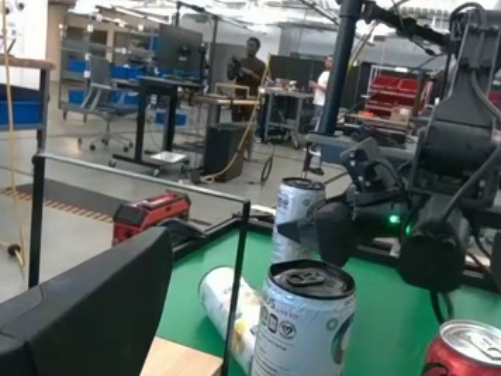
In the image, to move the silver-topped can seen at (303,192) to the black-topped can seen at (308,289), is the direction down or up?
Down
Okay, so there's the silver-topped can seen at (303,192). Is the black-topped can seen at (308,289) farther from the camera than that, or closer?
Closer
